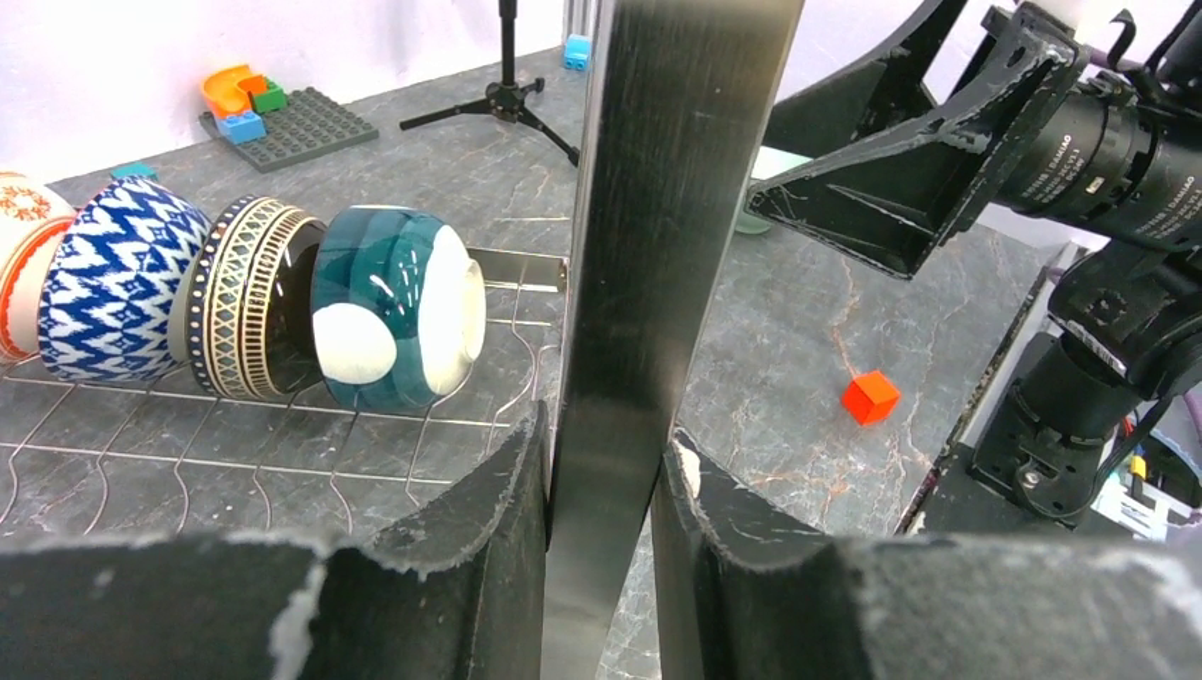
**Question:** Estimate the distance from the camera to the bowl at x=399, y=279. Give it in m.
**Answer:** 0.28 metres

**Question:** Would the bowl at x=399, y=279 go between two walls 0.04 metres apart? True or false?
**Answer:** false

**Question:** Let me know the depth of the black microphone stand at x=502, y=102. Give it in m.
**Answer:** 0.67 metres

